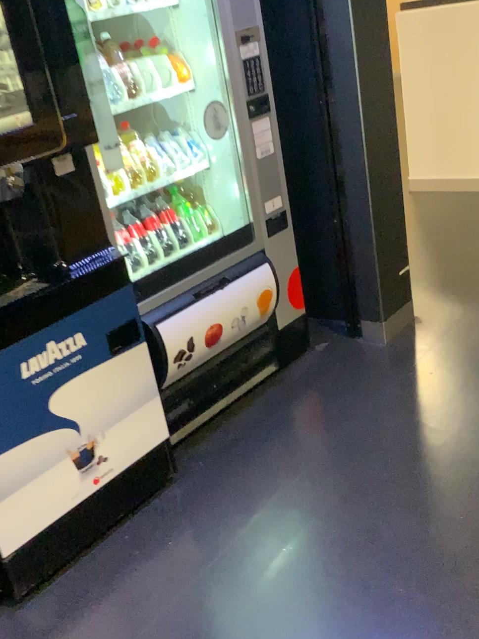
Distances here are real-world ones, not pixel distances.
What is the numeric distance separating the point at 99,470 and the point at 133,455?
0.48ft

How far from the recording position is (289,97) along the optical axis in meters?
3.10

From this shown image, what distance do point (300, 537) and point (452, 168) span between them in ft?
11.1

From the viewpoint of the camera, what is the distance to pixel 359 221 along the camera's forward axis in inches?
118

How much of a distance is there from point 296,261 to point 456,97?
2.19 metres

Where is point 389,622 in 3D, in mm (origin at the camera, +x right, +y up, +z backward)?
(347, -700, -1805)

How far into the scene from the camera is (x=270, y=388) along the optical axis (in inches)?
118

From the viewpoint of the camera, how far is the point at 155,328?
7.92 ft

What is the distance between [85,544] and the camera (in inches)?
87.5

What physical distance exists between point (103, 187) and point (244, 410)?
96 cm

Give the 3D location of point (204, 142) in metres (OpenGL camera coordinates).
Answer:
(-0.13, 0.64, -2.85)

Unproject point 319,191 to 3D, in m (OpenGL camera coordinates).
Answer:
(0.32, 0.52, -3.19)

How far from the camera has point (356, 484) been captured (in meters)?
2.32

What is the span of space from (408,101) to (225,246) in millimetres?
2623

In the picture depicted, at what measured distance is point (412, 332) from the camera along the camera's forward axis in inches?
125

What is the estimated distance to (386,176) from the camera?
299 centimetres

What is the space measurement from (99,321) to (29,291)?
215mm

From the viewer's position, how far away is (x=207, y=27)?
270cm
